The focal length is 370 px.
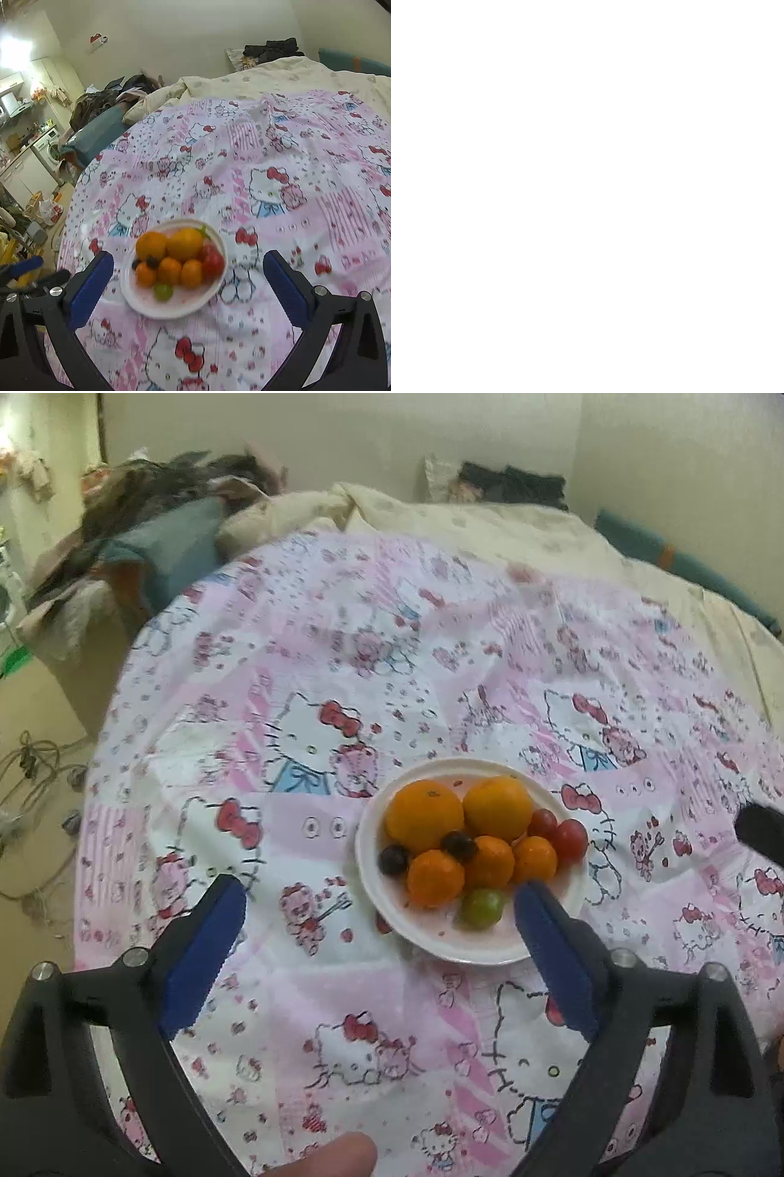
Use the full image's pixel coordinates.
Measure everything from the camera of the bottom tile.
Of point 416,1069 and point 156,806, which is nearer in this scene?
point 416,1069

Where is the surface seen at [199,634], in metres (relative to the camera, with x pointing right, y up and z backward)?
(-0.235, 0.185, -0.384)

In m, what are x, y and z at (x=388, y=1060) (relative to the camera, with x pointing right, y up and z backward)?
(0.000, -0.181, -0.196)

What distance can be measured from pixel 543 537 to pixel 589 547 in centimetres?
15.5

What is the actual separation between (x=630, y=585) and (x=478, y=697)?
0.81 meters

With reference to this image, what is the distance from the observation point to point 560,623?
49.7 cm

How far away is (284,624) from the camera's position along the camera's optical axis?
468 millimetres

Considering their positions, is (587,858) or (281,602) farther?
(281,602)

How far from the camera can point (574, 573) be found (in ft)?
2.65

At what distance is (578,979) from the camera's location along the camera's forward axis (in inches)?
2.60

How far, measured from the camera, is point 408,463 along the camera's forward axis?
1093 millimetres

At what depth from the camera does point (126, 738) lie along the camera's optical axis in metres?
0.32

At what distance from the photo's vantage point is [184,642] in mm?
370

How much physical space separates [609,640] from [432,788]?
0.52 m

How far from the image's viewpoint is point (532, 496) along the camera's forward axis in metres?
1.08

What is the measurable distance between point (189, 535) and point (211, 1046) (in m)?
0.63

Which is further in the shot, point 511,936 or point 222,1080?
point 511,936
